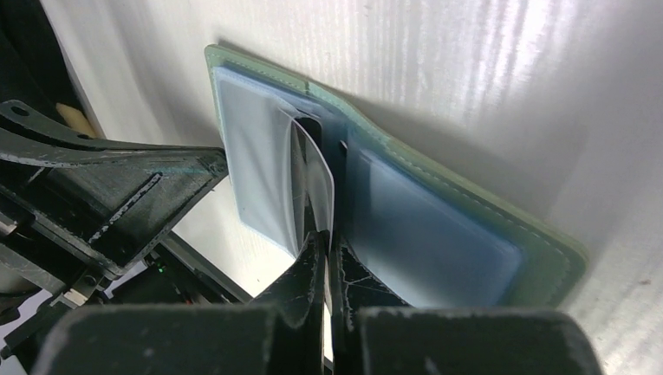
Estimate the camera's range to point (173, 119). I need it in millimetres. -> 236mm
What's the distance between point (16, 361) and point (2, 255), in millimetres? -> 228mm
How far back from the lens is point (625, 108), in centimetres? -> 7.7cm
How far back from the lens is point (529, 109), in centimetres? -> 8.9cm
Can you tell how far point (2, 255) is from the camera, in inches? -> 6.7in
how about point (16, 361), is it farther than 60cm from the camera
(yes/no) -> no
